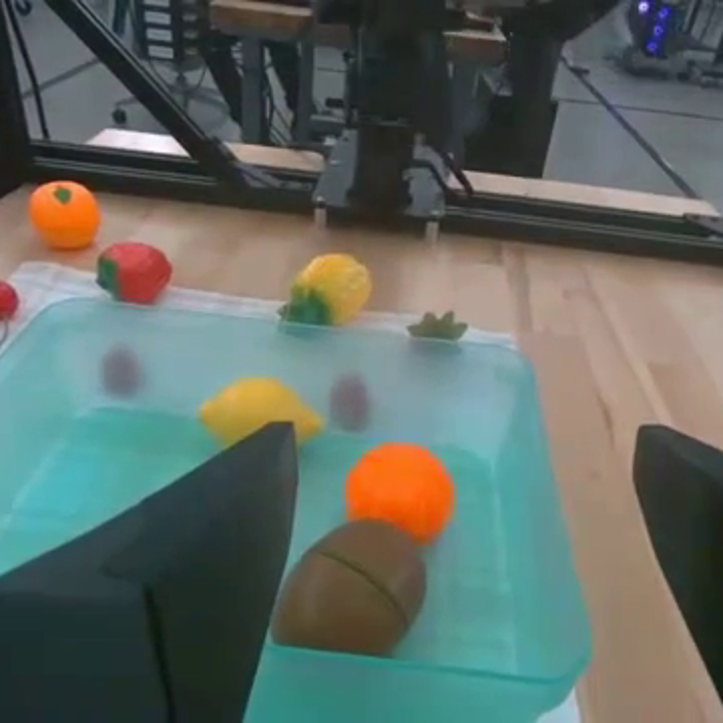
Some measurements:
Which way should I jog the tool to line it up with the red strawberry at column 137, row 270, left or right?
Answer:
Left
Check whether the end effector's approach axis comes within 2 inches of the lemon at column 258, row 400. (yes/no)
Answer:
No
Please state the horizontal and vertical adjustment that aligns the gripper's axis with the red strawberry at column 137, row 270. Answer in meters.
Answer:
0.186 meters to the left / 0.043 meters down
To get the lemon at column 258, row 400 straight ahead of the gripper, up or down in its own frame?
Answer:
Down
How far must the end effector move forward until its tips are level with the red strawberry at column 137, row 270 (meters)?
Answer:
0.336 meters
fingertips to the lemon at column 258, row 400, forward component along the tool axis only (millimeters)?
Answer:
210 millimeters
